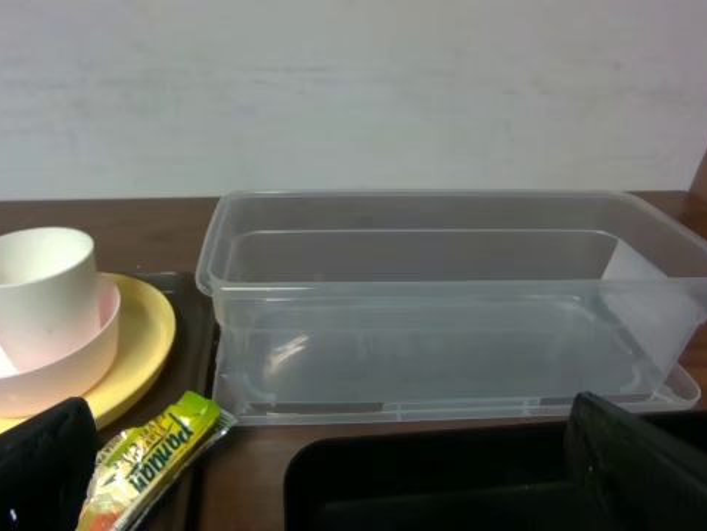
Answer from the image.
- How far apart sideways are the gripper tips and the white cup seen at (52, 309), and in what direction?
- Approximately 0.166 meters to the left.
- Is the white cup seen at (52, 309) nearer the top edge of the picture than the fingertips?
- Yes.
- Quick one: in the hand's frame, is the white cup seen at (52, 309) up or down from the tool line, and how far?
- Shift 0.075 meters down.
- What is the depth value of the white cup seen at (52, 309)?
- 0.291 meters.
